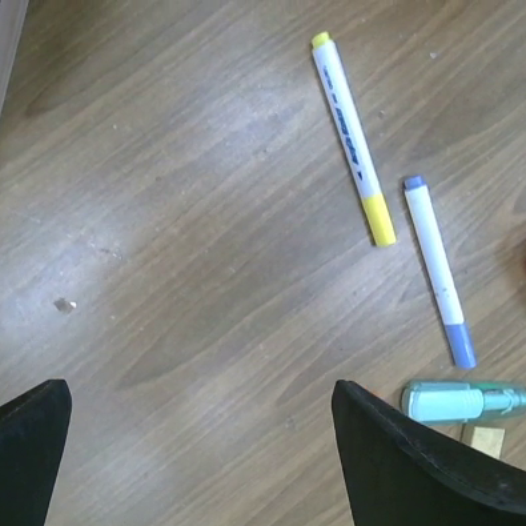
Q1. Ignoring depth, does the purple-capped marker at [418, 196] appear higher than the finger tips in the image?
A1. Yes.

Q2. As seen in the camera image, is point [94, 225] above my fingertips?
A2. Yes.

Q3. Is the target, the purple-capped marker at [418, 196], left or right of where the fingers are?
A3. The purple-capped marker at [418, 196]? right.

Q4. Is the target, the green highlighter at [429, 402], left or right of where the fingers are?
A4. The green highlighter at [429, 402]? right.

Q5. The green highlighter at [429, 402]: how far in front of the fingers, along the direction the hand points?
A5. That'd be 86 mm.

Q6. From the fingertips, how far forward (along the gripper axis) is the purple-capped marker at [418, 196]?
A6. 170 mm ahead.

